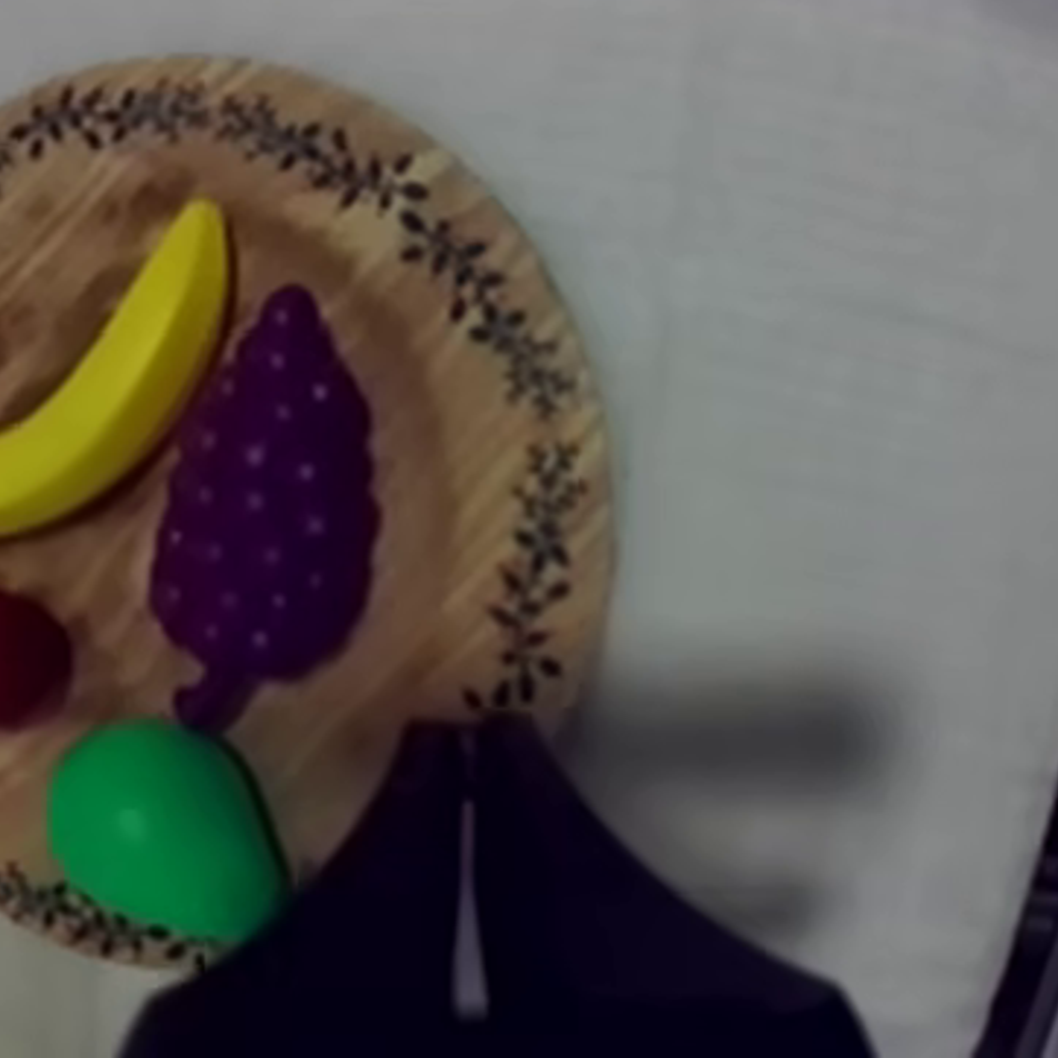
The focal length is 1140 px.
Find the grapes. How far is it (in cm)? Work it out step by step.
Location: (258, 518)
Opposite edges: (168, 495), (379, 529)
Apparent span = √((379 - 168)² + (529 - 495)²) = 214 px
Actual span ≈ 6.7 cm
Distance = focal length × actual span / apparent span = 1140 × 6.7 / 214 = 35.7 cm
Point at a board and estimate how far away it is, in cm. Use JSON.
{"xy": [466, 428], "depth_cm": 36.2}
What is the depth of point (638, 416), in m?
0.359
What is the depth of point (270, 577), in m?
0.330
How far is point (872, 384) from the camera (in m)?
0.346
